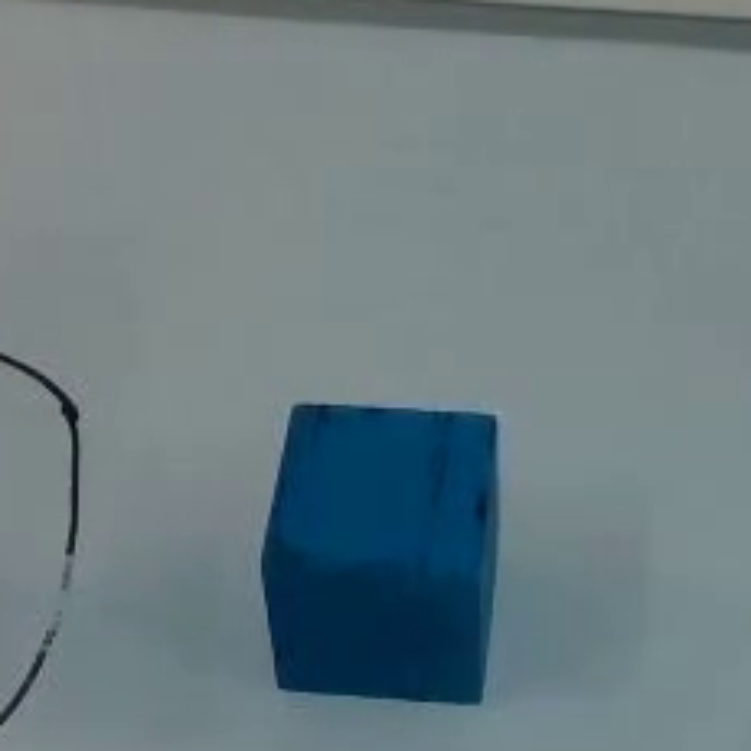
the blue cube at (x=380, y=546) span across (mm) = 50
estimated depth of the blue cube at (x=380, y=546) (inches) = 16.9
